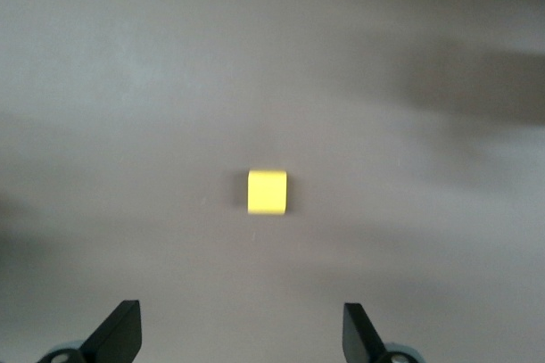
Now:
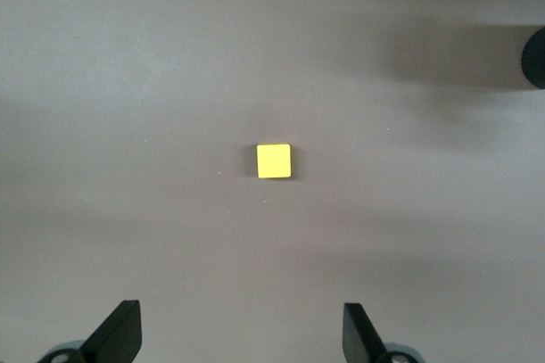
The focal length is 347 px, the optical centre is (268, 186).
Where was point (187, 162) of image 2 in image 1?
[168, 186]
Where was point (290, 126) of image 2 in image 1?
[287, 151]
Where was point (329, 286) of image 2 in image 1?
[323, 336]
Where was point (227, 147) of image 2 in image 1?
[214, 171]
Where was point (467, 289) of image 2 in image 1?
[481, 347]
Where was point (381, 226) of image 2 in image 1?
[385, 270]
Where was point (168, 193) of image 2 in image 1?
[144, 219]
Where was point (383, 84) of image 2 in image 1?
[395, 110]
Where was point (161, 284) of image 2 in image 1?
hidden
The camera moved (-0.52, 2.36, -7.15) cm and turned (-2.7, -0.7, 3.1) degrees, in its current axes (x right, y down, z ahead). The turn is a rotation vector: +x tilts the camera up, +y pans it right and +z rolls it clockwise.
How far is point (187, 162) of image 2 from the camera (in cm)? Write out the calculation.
In image 1: (168, 186)
Lens distortion: small
Corrected for the turn = (168, 186) rotated by (2.7, 0.7, -3.1) degrees = (172, 175)
Disparity in x = 172 - 187 = -15 px
Pixels from centre = 172 - 268 = -96 px
Depth = (focal length · move right - pixels from centre · move ahead) / disparity = (347 · (-0.52) - (-96) · (-7.15)) / (-15) = (-180.44 - 686.4) / (-15) = -866.84 / (-15) = 57.8 cm
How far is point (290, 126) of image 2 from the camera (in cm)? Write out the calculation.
In image 1: (287, 151)
Lens distortion: small
Corrected for the turn = (287, 151) rotated by (2.7, 0.7, -3.1) degrees = (289, 133)
Disparity in y = 133 - 126 = 7 px, too small to triangulate
Depth ≈ 56.1 cm
